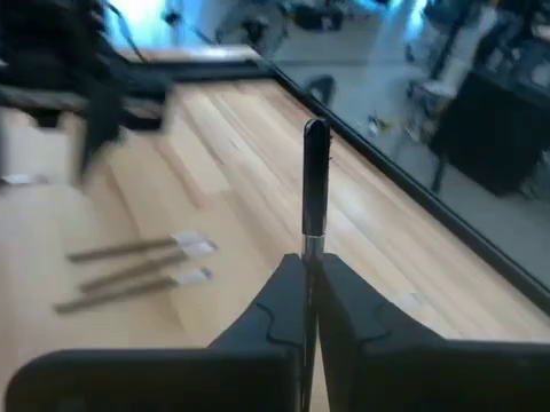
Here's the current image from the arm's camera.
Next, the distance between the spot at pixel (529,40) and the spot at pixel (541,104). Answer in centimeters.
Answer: 87.6 centimeters
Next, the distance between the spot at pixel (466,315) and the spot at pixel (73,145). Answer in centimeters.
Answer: 53.2 centimeters
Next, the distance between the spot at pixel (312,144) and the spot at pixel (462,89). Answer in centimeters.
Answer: 252.8 centimeters
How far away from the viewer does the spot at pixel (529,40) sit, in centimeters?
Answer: 255.0 centimeters
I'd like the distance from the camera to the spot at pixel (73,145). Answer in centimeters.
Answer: 49.8 centimeters
